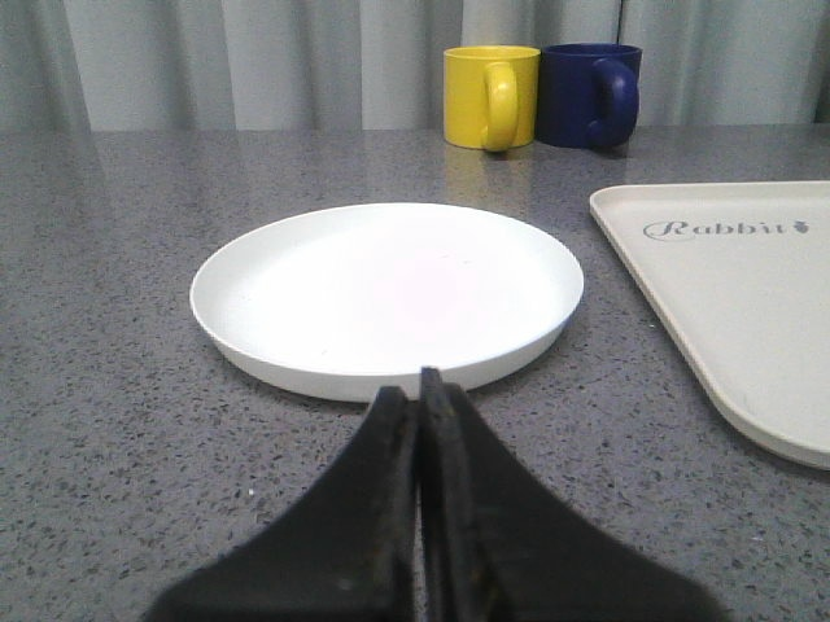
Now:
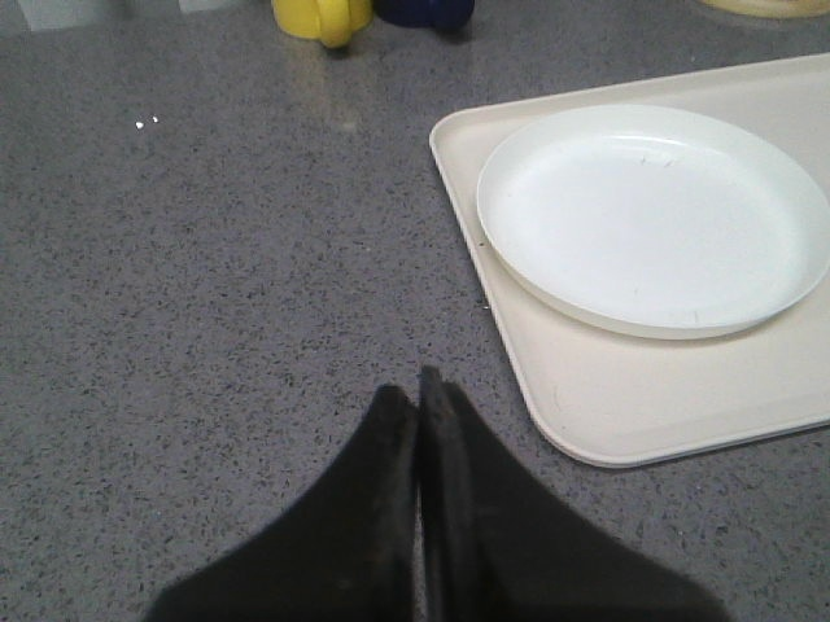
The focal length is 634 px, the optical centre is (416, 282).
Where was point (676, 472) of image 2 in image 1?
out of view
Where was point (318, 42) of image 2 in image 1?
[481, 149]
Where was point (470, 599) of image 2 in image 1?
on the gripper
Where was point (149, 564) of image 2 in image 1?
[254, 471]
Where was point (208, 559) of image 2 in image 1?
hidden
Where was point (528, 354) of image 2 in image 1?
[707, 364]
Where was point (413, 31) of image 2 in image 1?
[570, 149]
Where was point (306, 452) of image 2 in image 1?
hidden
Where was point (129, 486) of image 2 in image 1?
[247, 407]
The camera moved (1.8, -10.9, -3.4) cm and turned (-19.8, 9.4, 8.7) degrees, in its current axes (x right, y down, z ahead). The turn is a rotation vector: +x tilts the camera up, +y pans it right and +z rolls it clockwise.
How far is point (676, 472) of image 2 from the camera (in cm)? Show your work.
In image 1: out of view, so can't triangulate
Depth ≈ 26.4 cm
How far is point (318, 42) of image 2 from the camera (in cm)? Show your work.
In image 1: (481, 149)
Lens distortion: small
With the camera's turn undone = (481, 149) rotated by (19.8, -9.4, -8.7) degrees = (335, -110)
Parallax in y = -110 − 42 = -152 px
Pixels from centre = -110 − 282 = -392 px
Depth = (focal length × move down − pixels from centre × move ahead) ÷ parallax = (634 × (-10.9) − (-392) × (-3.4)) ÷ (-152) = (-6910.6 − 1332.8) ÷ (-152) = -8243.4 ÷ (-152) = 54.2 cm
